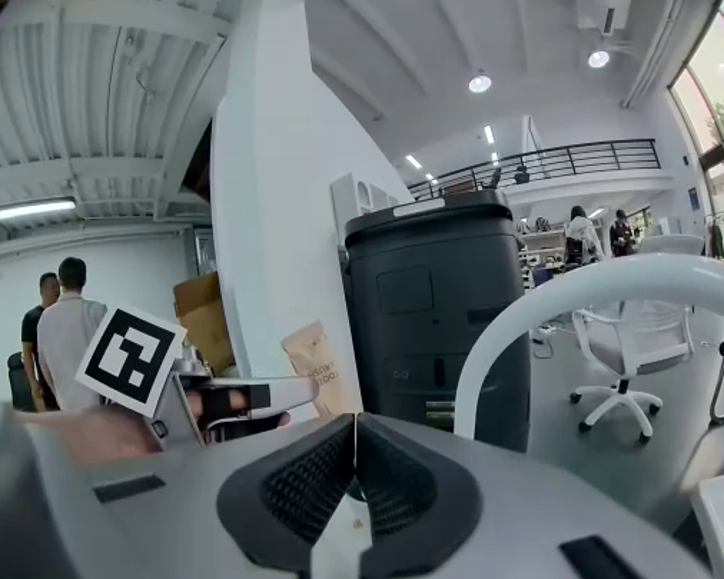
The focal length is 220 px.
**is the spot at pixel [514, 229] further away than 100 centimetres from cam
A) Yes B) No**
B)

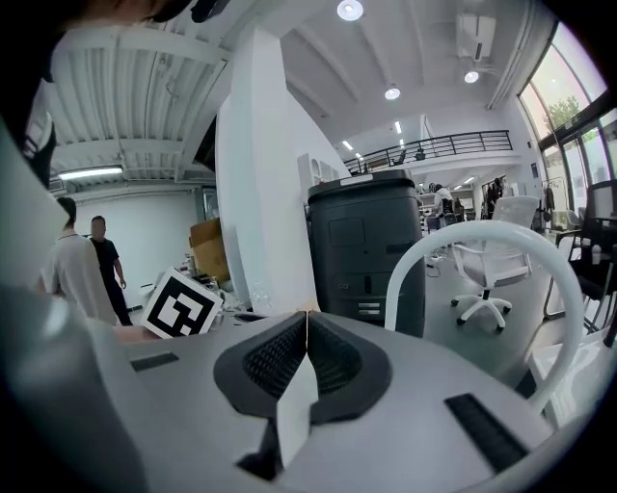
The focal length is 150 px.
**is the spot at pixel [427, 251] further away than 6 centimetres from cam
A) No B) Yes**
B)

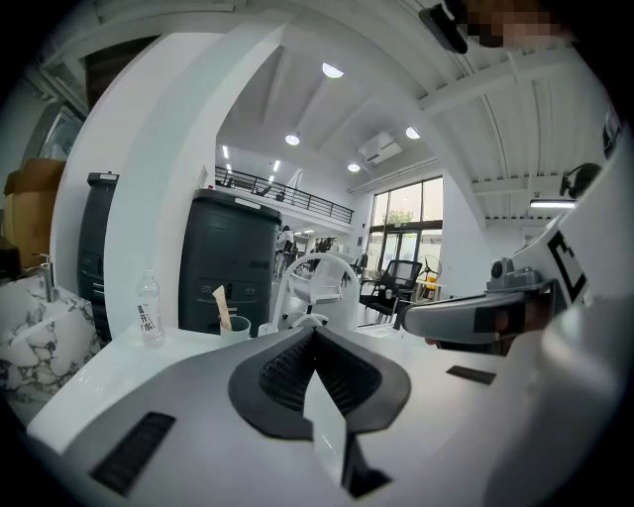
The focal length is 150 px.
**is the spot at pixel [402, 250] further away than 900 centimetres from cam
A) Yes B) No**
B)

